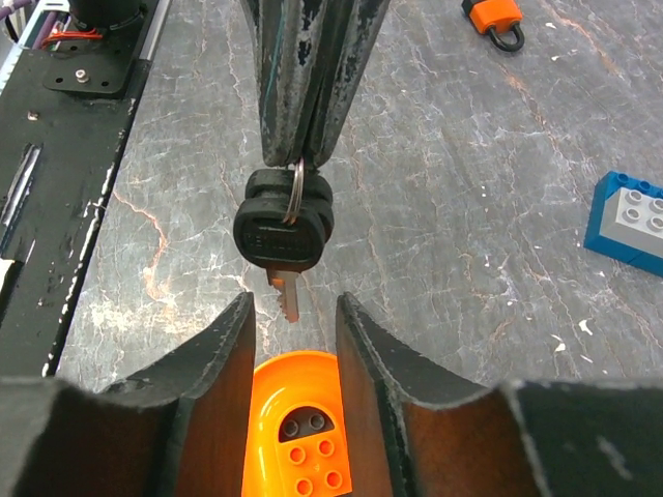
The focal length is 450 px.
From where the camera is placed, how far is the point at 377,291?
1.039 feet

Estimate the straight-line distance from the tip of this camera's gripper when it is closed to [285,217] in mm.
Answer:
56

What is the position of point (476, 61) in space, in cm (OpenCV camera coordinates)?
(13.5, -17.6, 42.9)

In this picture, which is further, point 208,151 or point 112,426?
point 208,151

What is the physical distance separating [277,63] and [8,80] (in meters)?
0.414

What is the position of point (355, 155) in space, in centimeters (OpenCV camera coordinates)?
(1.9, -7.6, 36.8)

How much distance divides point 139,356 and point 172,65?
264 millimetres

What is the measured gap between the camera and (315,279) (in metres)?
0.317

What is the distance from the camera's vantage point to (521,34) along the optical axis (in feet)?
1.455

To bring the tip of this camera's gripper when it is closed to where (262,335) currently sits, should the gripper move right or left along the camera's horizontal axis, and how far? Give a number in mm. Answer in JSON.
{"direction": "left", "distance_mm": 34}

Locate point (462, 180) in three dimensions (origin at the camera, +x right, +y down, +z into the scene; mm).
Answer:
(104, -54, 366)

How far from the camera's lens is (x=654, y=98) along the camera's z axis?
425mm

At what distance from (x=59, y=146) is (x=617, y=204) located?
1.378 ft

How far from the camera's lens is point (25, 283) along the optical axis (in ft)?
0.969

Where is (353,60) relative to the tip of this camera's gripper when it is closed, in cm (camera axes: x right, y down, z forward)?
(1.6, -5.0, -7.1)

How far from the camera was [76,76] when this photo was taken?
36.9 cm

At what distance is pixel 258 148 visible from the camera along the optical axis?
363mm

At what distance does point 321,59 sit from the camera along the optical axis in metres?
0.077

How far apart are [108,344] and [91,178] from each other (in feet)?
0.445

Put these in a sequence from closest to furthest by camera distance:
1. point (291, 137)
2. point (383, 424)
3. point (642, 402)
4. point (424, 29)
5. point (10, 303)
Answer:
1. point (642, 402)
2. point (383, 424)
3. point (291, 137)
4. point (10, 303)
5. point (424, 29)

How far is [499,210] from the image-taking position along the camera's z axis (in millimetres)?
356

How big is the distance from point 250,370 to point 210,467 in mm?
52

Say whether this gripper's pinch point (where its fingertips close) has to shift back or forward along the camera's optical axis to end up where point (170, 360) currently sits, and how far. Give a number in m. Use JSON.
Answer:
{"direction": "back", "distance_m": 0.062}

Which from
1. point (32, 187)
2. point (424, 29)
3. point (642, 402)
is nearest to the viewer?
point (642, 402)

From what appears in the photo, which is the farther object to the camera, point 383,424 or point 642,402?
point 383,424

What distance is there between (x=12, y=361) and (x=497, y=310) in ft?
1.065

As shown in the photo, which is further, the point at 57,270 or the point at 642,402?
the point at 57,270
